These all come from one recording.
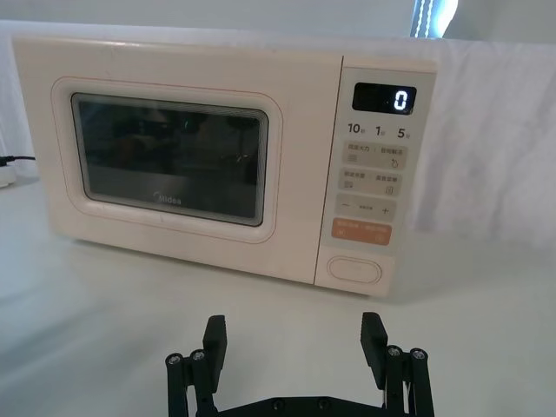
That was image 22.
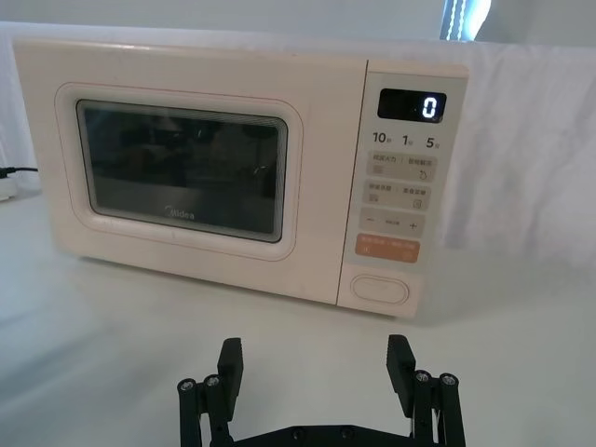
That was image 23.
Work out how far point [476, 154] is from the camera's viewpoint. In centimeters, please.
Around 59.0 centimetres.

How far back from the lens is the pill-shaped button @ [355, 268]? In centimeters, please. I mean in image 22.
About 36.2 centimetres.

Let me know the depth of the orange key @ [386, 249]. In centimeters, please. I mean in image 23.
That's 34.6 centimetres.

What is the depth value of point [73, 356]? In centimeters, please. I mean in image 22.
Looks like 28.5 centimetres.

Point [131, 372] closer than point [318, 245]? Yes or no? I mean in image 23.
Yes

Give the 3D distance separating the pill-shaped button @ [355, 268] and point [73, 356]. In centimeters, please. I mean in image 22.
Looks like 27.3 centimetres.

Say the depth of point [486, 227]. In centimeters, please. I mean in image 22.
Maybe 61.6 centimetres.

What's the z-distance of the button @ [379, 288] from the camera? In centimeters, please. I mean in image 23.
I'd estimate 36.3 centimetres.

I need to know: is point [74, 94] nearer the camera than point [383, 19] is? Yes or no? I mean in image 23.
Yes

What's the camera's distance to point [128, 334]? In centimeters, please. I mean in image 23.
About 33.8 centimetres from the camera.

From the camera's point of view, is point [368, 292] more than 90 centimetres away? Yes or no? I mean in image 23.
No

